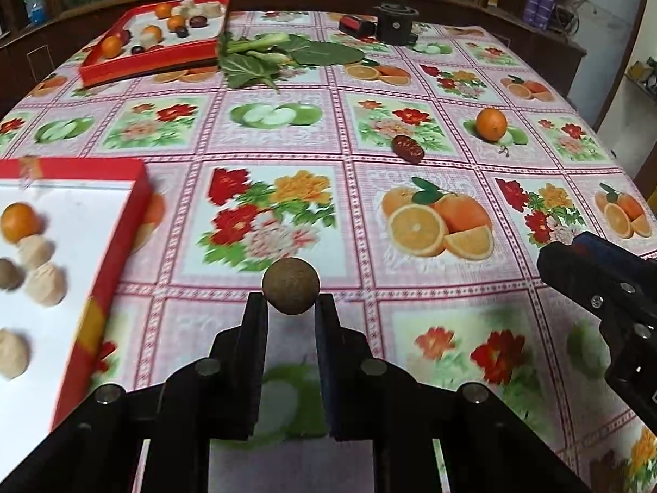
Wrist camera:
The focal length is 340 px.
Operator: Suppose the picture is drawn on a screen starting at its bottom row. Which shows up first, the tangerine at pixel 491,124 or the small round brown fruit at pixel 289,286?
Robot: The small round brown fruit.
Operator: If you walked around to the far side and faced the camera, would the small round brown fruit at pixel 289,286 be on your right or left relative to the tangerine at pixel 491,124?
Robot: Right.
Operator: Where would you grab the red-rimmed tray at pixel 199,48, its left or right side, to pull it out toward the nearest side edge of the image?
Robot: Left.
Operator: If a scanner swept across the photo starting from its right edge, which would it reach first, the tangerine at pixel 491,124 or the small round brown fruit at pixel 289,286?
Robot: The tangerine.
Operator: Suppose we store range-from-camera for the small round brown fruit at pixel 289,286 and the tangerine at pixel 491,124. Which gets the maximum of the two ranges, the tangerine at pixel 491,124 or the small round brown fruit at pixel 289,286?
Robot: The tangerine.
